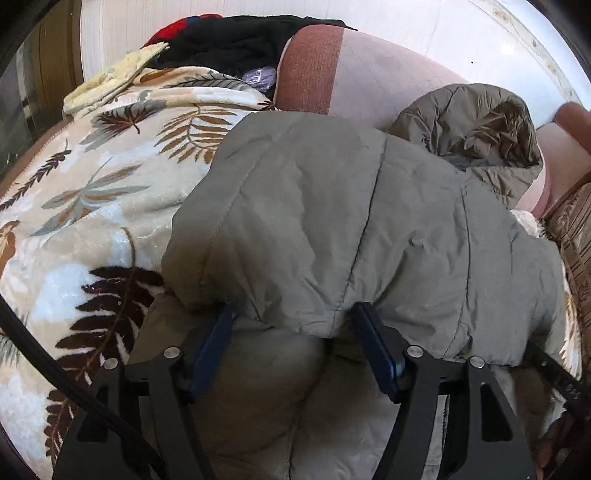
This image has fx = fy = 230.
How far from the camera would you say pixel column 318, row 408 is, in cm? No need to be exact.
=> 9 cm
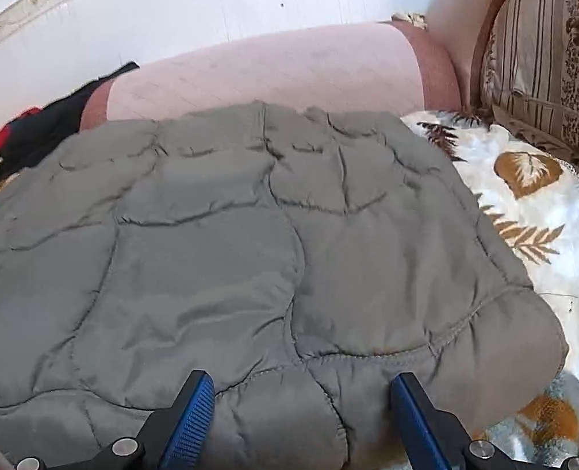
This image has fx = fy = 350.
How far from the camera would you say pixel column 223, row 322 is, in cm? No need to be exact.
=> 14 cm
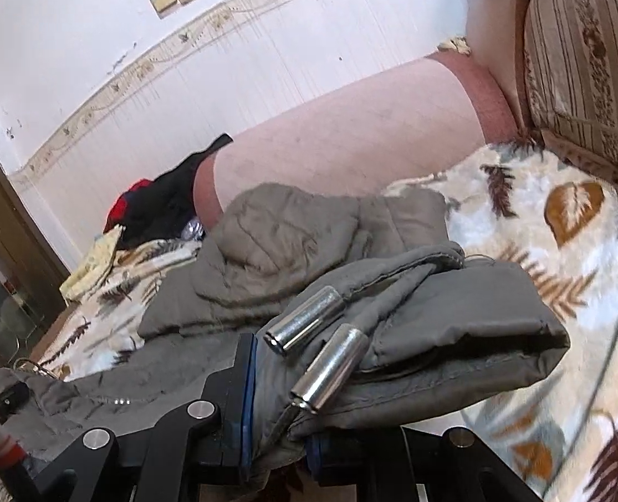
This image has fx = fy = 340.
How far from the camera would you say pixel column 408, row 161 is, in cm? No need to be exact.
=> 68 cm
